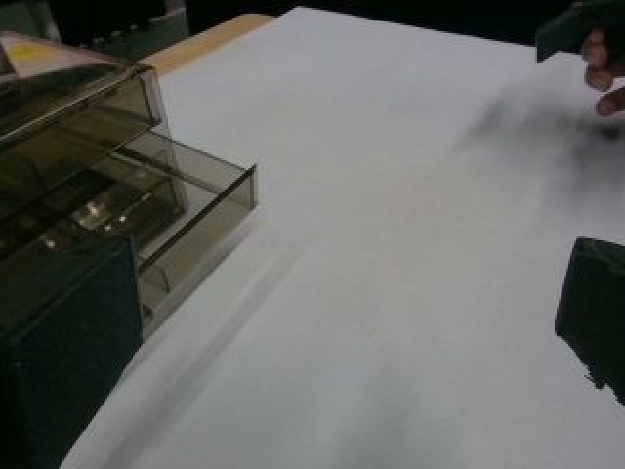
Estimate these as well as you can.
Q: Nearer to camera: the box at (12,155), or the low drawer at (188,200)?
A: box
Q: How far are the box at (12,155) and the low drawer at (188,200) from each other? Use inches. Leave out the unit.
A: 5.0
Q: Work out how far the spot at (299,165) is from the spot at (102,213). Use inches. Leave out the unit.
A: 6.3
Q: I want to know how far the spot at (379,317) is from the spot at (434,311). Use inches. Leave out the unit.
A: 1.3
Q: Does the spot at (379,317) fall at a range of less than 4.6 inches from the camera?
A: no
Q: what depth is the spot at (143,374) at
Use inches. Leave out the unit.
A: 8.4
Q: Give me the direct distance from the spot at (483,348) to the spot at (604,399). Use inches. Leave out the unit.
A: 2.3
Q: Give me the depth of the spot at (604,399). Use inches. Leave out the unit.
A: 8.2
